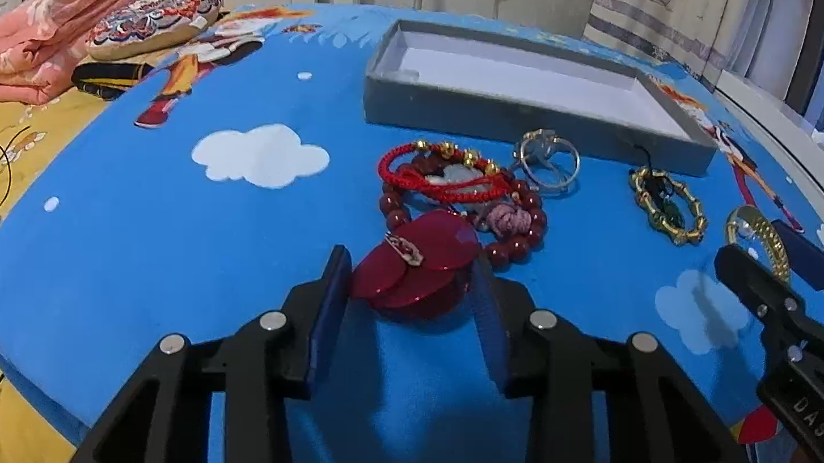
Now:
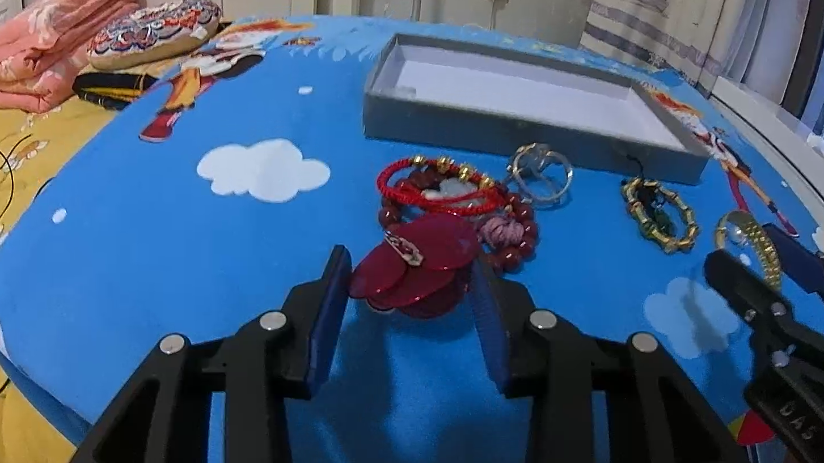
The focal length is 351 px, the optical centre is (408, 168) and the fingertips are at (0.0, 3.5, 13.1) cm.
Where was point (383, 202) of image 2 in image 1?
[384, 188]
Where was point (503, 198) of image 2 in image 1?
[509, 184]
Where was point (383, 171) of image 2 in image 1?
[385, 157]
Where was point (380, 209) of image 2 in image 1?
[381, 196]
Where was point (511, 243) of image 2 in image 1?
[518, 232]
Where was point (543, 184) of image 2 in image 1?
[550, 171]
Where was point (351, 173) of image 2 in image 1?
[351, 158]
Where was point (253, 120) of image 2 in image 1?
[250, 106]
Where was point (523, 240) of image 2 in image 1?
[530, 228]
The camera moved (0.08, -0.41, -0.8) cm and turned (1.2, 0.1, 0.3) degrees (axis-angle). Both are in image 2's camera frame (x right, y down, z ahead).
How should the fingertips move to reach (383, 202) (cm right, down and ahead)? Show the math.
Same point in image 1: (384, 188)
Lens distortion: small
Without the rotation = (384, 188) rotated by (-1.2, -0.1, -0.3) degrees = (383, 196)
Disparity in y = 196 - 202 = -6 px, too small to triangulate
Depth by eye ≈ 17.6 cm
Right of the camera = (x - centre x) × depth / focal length = (383 - 408) × 17.6 / 351 = -1.3 cm
Down from the camera = (y - centre y) × depth / focal length = (202 - 168) × 17.6 / 351 = 1.7 cm
From the fingertips = (right, down, depth) - fingertips = (-1.3, 1.7, 17.6) - (0.0, 3.5, 13.1) = (-1.3, -1.8, 4.5) cm
Between the fingers? no
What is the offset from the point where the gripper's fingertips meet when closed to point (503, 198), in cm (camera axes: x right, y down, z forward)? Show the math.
Same point in image 1: (509, 184)
Lens distortion: small
Without the rotation = (509, 184) rotated by (-1.2, -0.1, -0.3) degrees = (509, 191)
Disparity in y = 191 - 198 = -7 px, too small to triangulate
Depth by eye ≈ 18.1 cm
Right of the camera = (x - centre x) × depth / focal length = (503 - 408) × 18.1 / 351 = 4.9 cm
Down from the camera = (y - centre y) × depth / focal length = (198 - 168) × 18.1 / 351 = 1.5 cm
From the fingertips = (right, down, depth) - fingertips = (4.9, 1.5, 18.1) - (0.0, 3.5, 13.1) = (4.9, -2.0, 5.0) cm
Between the fingers? no
